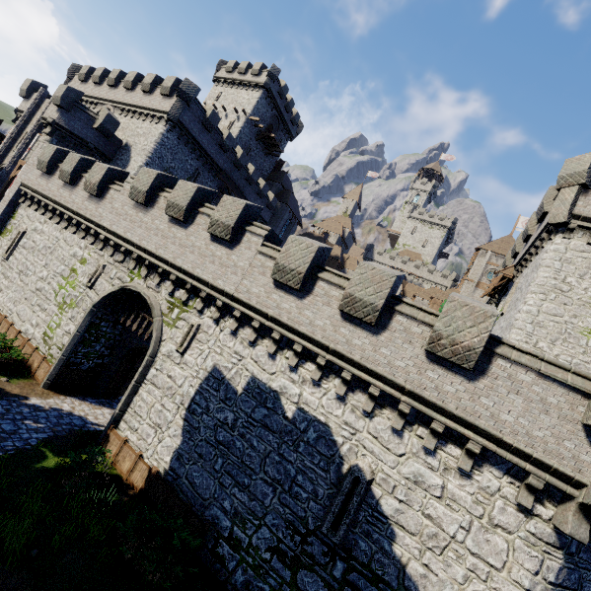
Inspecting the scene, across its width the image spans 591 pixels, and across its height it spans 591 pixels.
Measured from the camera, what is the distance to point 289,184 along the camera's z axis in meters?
54.2

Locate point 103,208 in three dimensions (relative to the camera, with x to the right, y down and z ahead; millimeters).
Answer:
(-10759, -4860, 17501)

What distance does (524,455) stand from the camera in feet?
27.5

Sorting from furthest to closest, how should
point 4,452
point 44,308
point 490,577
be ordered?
point 44,308 → point 4,452 → point 490,577

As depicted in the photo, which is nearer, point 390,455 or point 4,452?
point 390,455

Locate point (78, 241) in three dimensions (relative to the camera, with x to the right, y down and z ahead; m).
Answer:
(-12.64, -3.17, 18.23)

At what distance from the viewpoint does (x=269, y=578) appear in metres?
9.96

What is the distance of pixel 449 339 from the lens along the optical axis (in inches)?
366

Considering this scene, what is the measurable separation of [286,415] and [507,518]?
22.2 feet

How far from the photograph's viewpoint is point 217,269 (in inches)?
531

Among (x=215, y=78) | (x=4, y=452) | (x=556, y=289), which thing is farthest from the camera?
(x=215, y=78)

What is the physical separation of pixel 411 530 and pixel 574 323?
1300 cm

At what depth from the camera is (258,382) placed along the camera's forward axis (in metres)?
12.0

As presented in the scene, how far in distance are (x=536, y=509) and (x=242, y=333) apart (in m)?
10.4

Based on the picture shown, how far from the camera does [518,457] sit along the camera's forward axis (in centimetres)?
848

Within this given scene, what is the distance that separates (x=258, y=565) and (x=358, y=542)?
344 cm

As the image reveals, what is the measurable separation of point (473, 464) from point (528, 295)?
451 inches

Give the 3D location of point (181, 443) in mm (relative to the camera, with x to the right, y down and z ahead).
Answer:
(-4469, 5775, 12327)

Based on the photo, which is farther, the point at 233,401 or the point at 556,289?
the point at 556,289

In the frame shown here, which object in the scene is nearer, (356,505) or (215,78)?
(356,505)

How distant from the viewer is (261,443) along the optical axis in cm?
1126

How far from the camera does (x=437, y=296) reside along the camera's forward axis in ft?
169

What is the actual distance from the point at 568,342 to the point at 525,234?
1053 centimetres
